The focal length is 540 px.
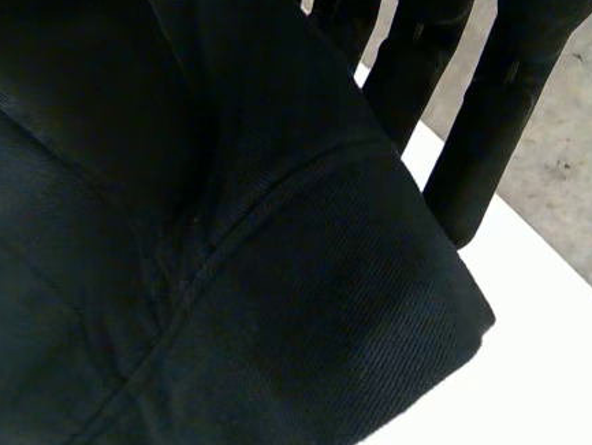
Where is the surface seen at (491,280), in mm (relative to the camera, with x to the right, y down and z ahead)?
(182, 54, 507)

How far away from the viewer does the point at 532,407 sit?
39.9cm

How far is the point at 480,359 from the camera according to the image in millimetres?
409

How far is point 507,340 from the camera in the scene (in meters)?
0.448

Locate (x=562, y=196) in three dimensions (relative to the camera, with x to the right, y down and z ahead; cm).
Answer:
(30.9, -3.0, 63.4)

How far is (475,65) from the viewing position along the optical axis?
66.0cm

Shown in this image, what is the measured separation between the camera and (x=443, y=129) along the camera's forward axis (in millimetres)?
706

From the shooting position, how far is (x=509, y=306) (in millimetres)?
489

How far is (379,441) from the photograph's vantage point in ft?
1.001

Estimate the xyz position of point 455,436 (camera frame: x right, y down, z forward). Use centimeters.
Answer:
(10.0, 13.4, 33.8)

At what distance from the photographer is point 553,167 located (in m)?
0.633

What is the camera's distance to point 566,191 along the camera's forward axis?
63.0 cm
